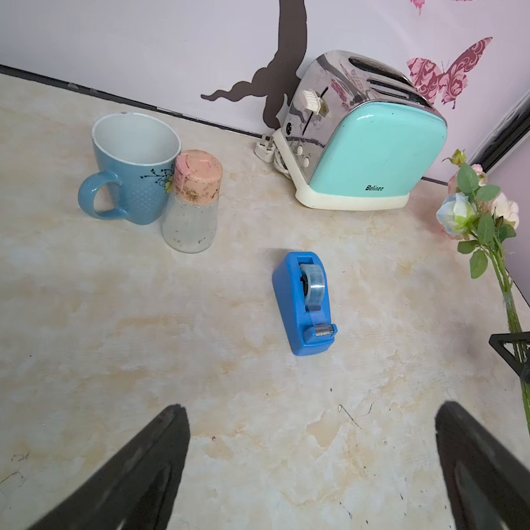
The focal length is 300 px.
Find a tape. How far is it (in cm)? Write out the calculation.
Pixel: (313, 278)
Opposite edges: (310, 264), (318, 310)
Size in pixels = √((318 - 310)² + (310 - 264)²) = 47 px
Real size ≈ 5.5 cm
Depth = focal length · real size / size in pixels = 300 · 5.5 / 47 = 35.1 cm
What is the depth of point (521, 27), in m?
0.592
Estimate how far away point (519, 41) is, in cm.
61.3
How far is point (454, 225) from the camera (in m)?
0.562
